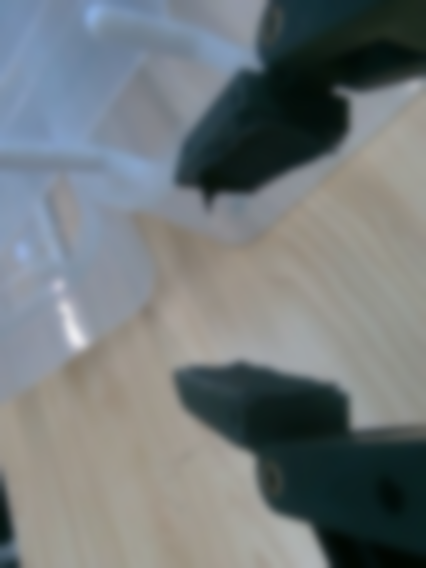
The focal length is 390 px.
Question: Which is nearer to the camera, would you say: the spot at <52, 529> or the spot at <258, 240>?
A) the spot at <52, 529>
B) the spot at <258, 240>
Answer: B

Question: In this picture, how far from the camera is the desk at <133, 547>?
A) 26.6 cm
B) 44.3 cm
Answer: A

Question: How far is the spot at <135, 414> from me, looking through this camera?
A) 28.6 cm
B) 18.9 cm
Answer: A

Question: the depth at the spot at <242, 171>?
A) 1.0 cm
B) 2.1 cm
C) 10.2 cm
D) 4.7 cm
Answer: C

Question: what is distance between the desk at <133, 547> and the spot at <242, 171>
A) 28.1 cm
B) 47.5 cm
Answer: A

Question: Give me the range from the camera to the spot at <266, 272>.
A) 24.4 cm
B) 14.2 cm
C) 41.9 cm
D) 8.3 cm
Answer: A

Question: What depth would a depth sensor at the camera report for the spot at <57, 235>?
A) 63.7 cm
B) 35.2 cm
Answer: B

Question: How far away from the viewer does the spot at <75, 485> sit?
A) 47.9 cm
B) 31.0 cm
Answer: B

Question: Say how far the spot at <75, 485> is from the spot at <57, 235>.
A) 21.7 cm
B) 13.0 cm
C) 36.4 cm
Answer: A

